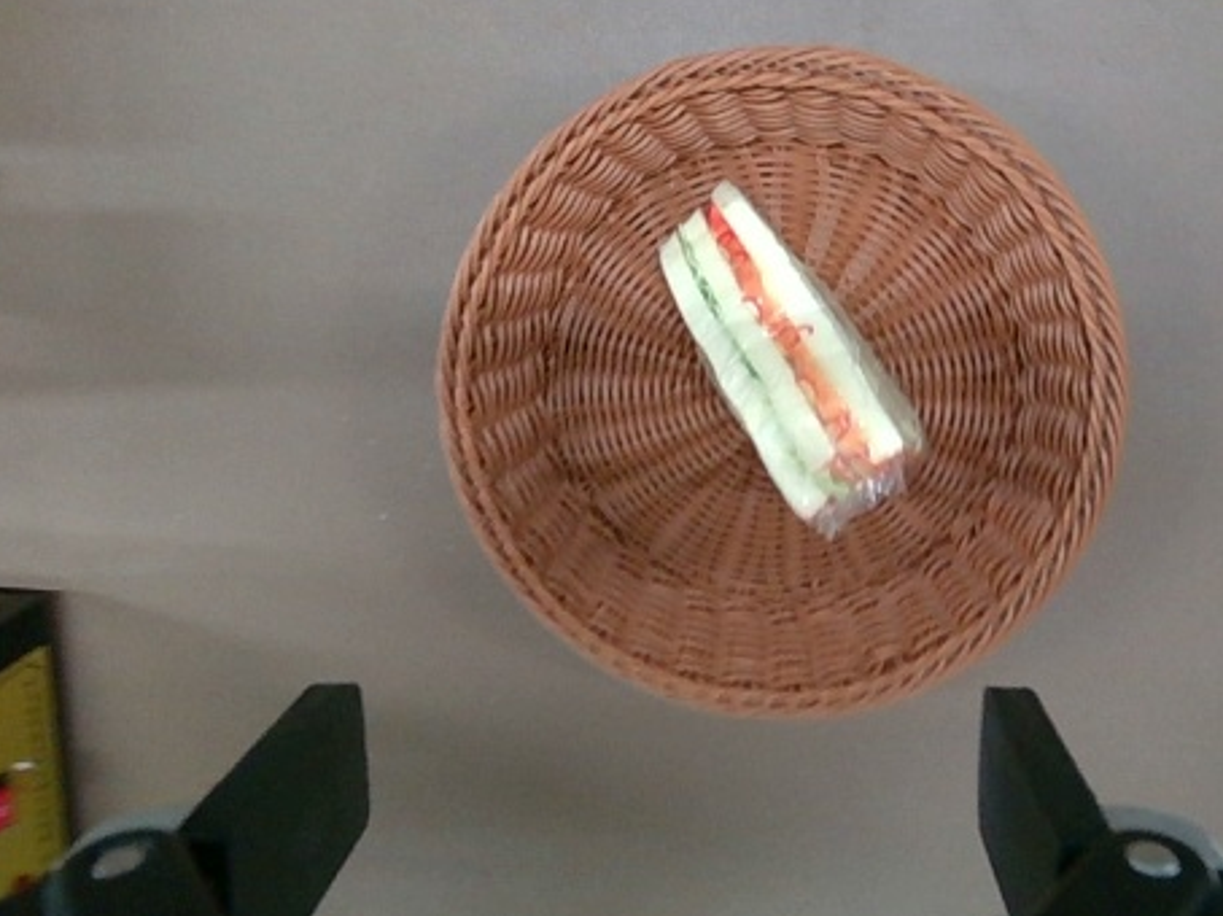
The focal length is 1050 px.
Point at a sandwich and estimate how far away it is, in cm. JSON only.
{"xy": [790, 362], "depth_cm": 39.4}
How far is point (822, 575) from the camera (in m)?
0.503
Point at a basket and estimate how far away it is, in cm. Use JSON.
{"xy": [540, 491], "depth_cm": 48.3}
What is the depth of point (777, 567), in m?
0.503
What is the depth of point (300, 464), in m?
0.514
